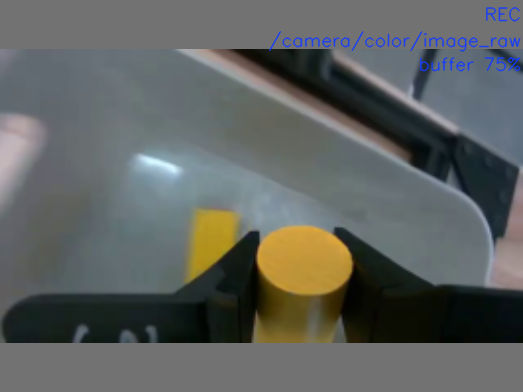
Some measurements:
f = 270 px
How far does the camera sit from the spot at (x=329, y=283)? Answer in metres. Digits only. 0.072
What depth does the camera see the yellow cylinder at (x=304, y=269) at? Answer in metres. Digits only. 0.075
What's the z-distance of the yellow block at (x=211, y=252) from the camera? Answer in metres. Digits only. 0.146
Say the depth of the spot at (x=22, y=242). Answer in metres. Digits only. 0.142
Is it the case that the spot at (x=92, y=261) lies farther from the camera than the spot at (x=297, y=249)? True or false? True.
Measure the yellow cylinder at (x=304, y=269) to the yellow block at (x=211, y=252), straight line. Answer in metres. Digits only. 0.082
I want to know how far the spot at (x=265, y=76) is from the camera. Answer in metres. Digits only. 0.188
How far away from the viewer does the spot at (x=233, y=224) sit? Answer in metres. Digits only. 0.154
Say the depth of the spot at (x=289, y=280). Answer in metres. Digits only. 0.072
